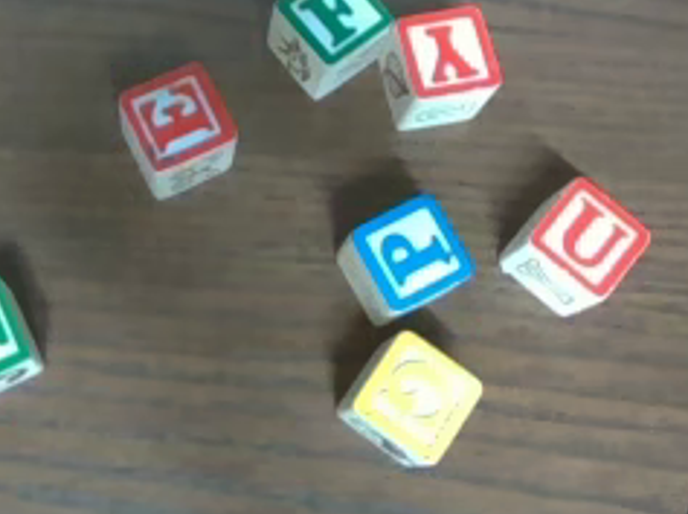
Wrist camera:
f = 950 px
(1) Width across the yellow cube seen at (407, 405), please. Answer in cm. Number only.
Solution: 3.3
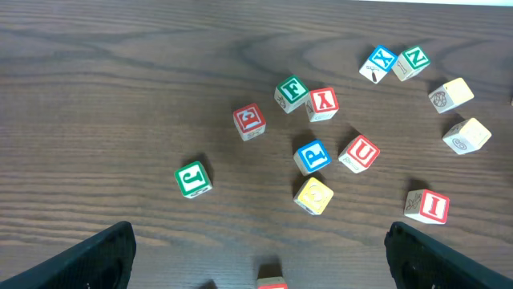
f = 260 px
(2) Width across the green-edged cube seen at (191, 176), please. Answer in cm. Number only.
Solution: 3.2
